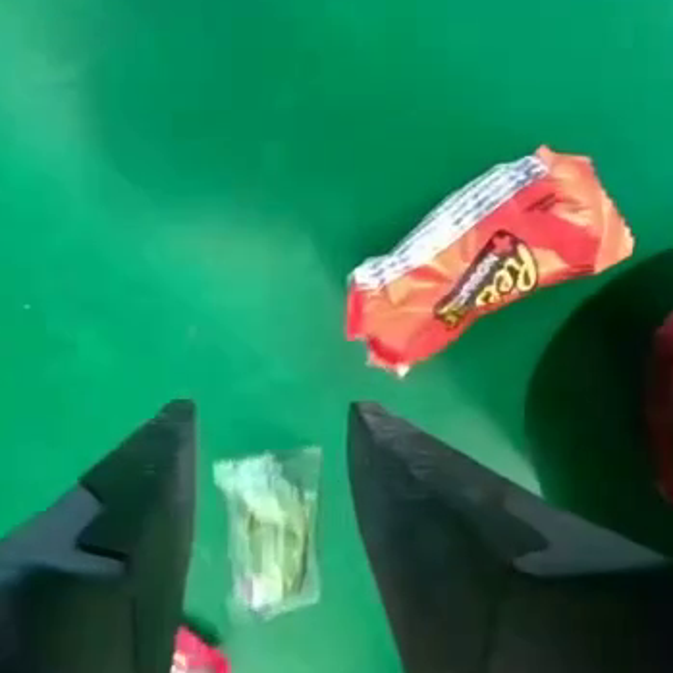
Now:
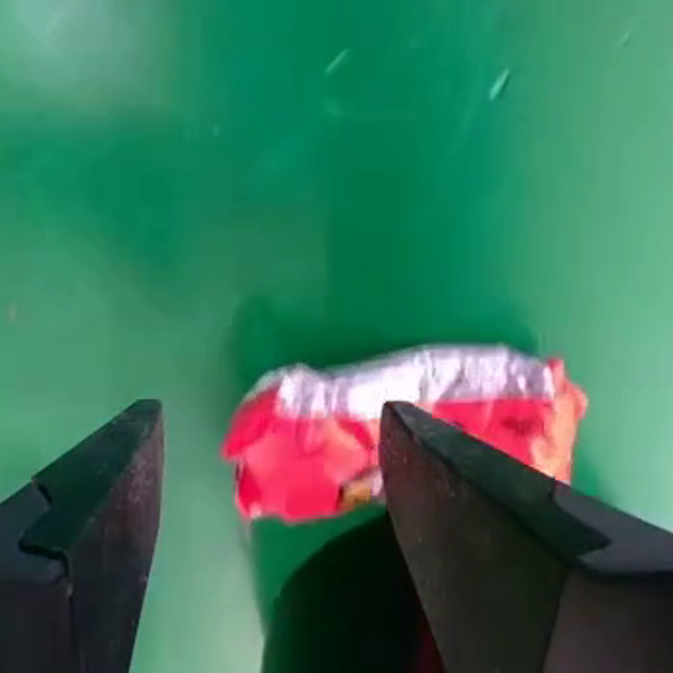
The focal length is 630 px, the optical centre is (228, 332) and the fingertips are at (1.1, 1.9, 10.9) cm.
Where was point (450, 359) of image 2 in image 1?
[466, 192]
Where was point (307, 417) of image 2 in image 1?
[385, 283]
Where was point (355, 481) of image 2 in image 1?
[449, 302]
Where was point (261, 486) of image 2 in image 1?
[386, 344]
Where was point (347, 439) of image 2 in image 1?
[421, 283]
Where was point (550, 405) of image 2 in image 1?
[550, 177]
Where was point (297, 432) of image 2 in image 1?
[384, 295]
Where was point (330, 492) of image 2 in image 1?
[434, 323]
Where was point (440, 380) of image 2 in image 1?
[467, 209]
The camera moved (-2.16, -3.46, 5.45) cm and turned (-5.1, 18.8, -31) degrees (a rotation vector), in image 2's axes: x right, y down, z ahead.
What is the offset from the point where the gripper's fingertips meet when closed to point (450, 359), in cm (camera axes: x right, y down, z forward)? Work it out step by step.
Match in image 1: (466, 192)
Lens distortion: small
Without the rotation = (466, 192) rotated by (5.1, -18.8, 31) degrees = (309, 230)
Parallax in x = 309 - 450 = -141 px
Pixels from centre = 309 - 228 = 81 px
Depth = (focal length · move right - pixels from centre · move ahead) / parallax = (630 · (-2.16) - 81 · 5.45) / (-141) = (-1360.8 - 441.45) / (-141) = -1802.25 / (-141) = 12.8 cm
Right of the camera = (x - centre x) · depth / focal length = (450 - 228) · 12.8 / 630 = 4.5 cm
Down from the camera = (y - centre y) · depth / focal length = (359 - 332) · 12.8 / 630 = 0.5 cm
Offset = (right, down, depth) - fingertips = (4.5, 0.5, 12.8) - (1.1, 1.9, 10.9) = (3.4, -1.4, 1.9) cm
Between the fingers? no
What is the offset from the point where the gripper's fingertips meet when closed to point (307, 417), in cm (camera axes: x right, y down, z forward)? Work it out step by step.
Match in image 1: (385, 283)
Lens distortion: small
Without the rotation = (385, 283) rotated by (5.1, -18.8, 31) degrees = (202, 263)
Parallax in y = 263 - 417 = -154 px
Pixels from centre = 263 - 332 = -69 px
Depth = (focal length · move down - pixels from centre · move ahead) / parallax = (630 · (-3.46) - (-69) · 5.45) / (-154) = (-2179.8 - (-376.05)) / (-154) = -1803.75 / (-154) = 11.7 cm
Right of the camera = (x - centre x) · depth / focal length = (307 - 228) · 11.7 / 630 = 1.5 cm
Down from the camera = (y - centre y) · depth / focal length = (417 - 332) · 11.7 / 630 = 1.6 cm
Offset = (right, down, depth) - fingertips = (1.5, 1.6, 11.7) - (1.1, 1.9, 10.9) = (0.4, -0.3, 0.8) cm
Between the fingers? maybe
